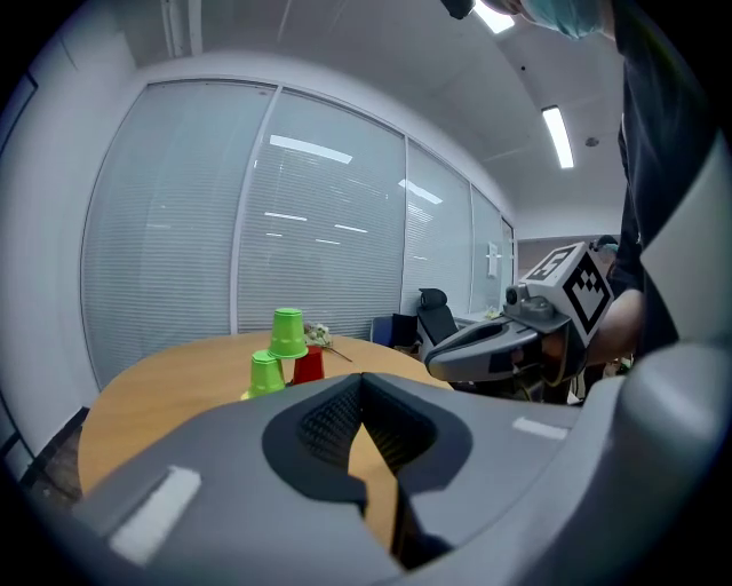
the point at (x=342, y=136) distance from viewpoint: 97.8 centimeters
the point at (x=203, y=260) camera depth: 67.2 centimeters
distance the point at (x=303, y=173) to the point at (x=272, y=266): 58.9 centimeters
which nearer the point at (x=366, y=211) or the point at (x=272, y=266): the point at (x=272, y=266)
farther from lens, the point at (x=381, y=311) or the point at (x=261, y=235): the point at (x=381, y=311)
